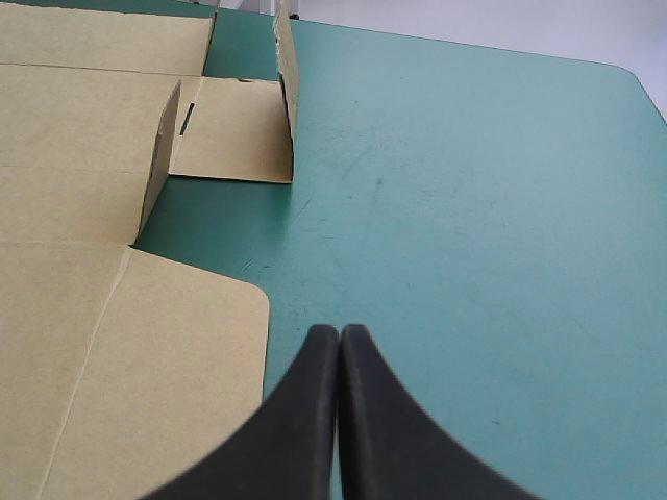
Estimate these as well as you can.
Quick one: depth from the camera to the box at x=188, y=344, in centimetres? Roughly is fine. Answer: 31 cm
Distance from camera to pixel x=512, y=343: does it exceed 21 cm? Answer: yes
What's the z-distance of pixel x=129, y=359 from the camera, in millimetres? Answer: 300 mm
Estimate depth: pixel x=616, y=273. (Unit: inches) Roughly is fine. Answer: 16 in
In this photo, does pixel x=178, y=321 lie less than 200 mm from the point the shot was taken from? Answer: no
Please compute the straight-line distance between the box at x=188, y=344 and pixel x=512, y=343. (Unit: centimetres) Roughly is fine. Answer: 21 cm
